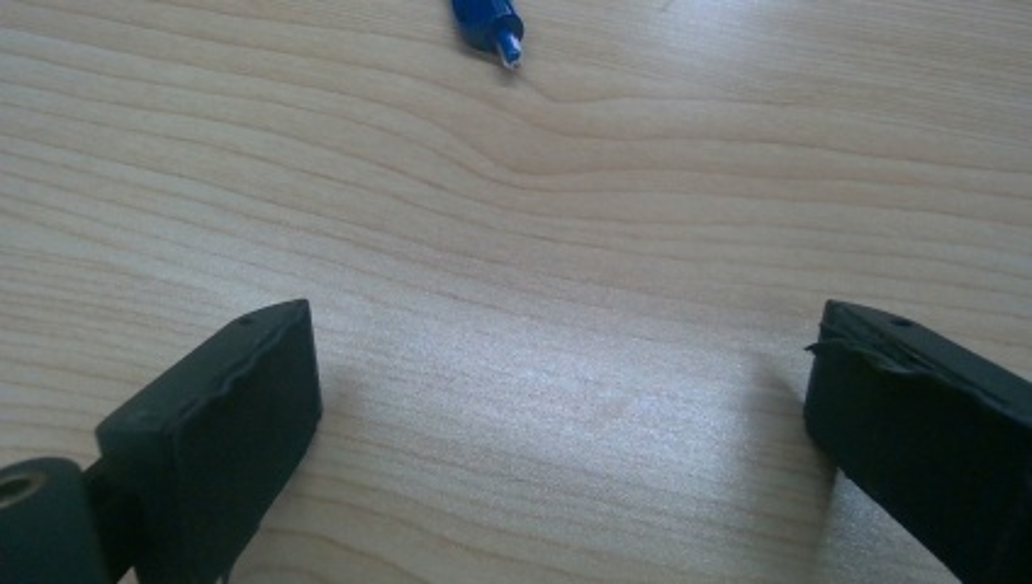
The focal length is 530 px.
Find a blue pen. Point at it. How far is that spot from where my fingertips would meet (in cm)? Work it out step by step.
Where the fingertips would meet: at (557, 322), depth ≈ 11.2 cm
Blue pen: at (500, 37), depth ≈ 13.7 cm
Ahead = object depth - fingertip depth = 13.7 - 11.2 = 2.5 cm
Right of the fingertips ≈ -1.3 cm
Down from the fingertips ≈ -7.2 cm
Total distance = √(ahead² + right² + down²) = √(2.5² + (-1.3)² + (-7.2)²) = 7.7 cm
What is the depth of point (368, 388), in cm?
10.3
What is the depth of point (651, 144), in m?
0.129
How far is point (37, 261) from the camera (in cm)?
11.5
